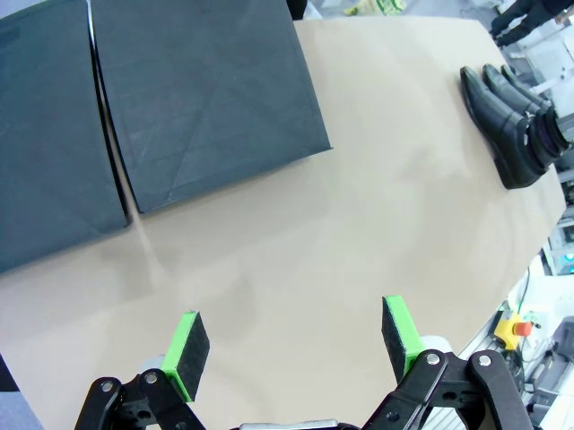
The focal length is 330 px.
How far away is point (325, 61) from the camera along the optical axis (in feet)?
1.483

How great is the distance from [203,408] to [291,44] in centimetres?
42.0

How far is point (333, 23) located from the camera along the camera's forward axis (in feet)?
1.557

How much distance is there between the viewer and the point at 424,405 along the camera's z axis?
0.072 m

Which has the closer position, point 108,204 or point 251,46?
point 108,204

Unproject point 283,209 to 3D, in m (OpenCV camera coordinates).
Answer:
(-0.006, -0.014, 0.391)

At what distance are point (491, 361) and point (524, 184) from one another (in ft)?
2.016

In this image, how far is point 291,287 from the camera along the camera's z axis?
1.243 feet

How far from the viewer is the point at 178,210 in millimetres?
347

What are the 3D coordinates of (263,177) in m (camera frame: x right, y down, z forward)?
(-0.030, -0.051, 0.388)

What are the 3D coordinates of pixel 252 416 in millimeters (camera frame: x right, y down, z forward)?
(-43, 230, 334)

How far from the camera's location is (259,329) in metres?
0.357

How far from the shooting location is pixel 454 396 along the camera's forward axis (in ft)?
0.282

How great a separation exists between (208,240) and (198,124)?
0.128 m

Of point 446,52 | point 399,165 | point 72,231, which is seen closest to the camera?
point 72,231

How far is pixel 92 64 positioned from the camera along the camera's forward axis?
0.241m

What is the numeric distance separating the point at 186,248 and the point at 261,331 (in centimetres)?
12.6

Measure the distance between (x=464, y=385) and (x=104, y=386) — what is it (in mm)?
113

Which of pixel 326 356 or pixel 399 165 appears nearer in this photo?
pixel 326 356

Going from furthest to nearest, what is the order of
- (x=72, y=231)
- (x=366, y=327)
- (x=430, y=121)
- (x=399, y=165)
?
(x=430, y=121) > (x=399, y=165) > (x=366, y=327) > (x=72, y=231)

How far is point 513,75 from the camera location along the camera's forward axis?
632 millimetres

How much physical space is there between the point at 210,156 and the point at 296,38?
16.9 cm

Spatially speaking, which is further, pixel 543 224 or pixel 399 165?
pixel 543 224
